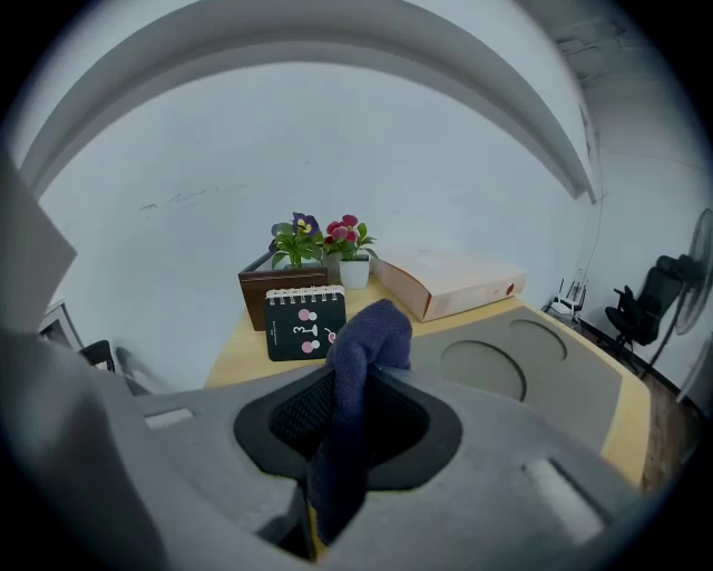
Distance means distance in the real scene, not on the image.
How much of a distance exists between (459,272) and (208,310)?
24.79 inches

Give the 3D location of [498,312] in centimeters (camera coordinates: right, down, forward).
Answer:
(28.2, 5.8, 26.6)

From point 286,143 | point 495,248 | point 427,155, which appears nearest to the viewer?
point 286,143

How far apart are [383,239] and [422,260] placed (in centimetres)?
12.8

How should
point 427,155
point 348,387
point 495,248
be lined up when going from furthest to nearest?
point 495,248 > point 427,155 > point 348,387

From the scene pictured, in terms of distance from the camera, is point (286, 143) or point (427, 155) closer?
point (286, 143)

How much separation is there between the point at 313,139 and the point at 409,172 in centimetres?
25.5

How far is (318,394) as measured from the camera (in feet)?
0.26

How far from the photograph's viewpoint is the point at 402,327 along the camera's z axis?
107 millimetres

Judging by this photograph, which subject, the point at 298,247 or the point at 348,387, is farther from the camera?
the point at 298,247

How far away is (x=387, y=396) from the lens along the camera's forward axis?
0.08m

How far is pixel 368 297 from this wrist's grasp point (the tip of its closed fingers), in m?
0.24

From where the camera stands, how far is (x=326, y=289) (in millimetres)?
204

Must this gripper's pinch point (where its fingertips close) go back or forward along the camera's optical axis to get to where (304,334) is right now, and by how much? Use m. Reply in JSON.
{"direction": "forward", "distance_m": 0.088}

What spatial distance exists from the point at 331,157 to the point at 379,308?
0.39 meters

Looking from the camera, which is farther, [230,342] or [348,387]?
[230,342]

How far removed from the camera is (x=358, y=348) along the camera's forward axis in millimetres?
97

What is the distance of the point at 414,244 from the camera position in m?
0.47

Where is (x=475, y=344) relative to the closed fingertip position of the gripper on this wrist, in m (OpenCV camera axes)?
(0.130, 0.009, 0.037)

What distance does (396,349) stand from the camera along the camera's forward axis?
0.10m

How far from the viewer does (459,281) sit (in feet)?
0.84

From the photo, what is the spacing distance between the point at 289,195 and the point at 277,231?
0.15 m

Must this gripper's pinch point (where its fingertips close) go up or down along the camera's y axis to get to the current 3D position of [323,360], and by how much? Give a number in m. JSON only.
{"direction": "down", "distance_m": 0.042}

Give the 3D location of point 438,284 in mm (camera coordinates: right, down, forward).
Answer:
(132, 3, 245)

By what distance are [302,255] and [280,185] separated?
0.22m

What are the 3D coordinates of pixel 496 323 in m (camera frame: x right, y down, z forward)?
(0.172, 0.050, 0.164)

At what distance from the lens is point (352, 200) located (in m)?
0.39
